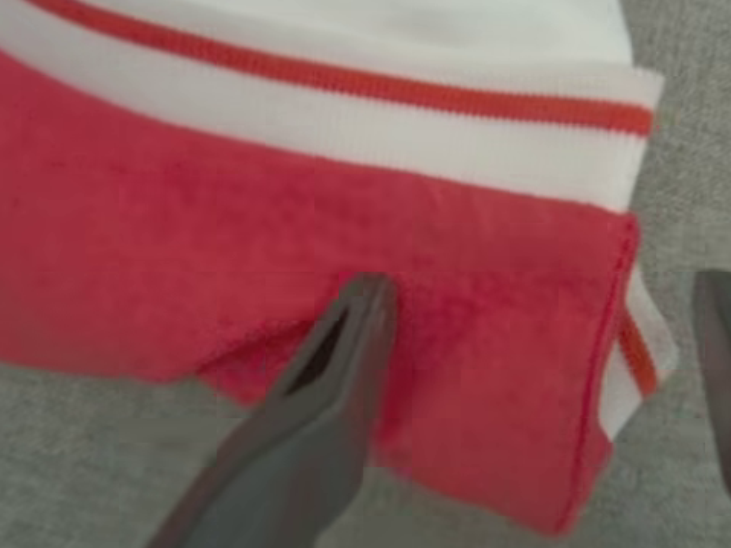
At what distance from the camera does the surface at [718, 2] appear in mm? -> roughly 123 millimetres
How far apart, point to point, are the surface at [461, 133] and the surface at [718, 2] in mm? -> roughly 58 millimetres
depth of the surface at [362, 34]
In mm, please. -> roughly 114 millimetres
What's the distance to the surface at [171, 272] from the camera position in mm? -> roughly 114 millimetres
